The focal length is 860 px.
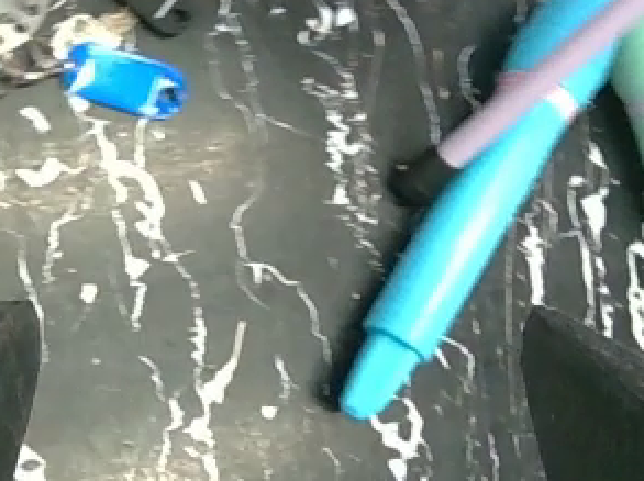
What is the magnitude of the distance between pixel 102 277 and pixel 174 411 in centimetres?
6.0

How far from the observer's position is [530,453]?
1.405 ft

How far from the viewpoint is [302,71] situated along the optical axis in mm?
374

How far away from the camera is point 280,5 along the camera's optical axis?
371mm

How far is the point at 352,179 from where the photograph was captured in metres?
0.385

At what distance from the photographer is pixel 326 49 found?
1.251 feet

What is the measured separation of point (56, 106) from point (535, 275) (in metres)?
0.246

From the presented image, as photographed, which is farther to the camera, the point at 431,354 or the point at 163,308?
the point at 431,354

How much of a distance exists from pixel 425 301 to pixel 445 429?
0.242 ft

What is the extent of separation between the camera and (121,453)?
328 millimetres

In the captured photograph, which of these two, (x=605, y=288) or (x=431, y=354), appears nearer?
(x=431, y=354)

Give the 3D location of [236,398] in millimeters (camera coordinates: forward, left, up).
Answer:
(352, 35, -64)

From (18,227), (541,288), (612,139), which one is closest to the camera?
(18,227)

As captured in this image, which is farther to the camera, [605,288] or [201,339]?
[605,288]

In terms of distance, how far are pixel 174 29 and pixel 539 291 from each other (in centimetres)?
22.1

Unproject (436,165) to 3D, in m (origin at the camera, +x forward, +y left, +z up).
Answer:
(0.379, -0.050, 0.033)

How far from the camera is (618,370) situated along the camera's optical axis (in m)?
0.112

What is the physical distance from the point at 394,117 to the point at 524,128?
58mm

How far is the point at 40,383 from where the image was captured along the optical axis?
1.030 feet

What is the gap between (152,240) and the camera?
1.107 ft

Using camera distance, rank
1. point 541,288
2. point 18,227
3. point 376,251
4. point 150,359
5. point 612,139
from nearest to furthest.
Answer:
point 18,227 < point 150,359 < point 376,251 < point 541,288 < point 612,139

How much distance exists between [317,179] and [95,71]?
106 mm

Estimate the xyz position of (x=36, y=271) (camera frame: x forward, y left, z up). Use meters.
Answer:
(0.315, 0.106, -0.011)
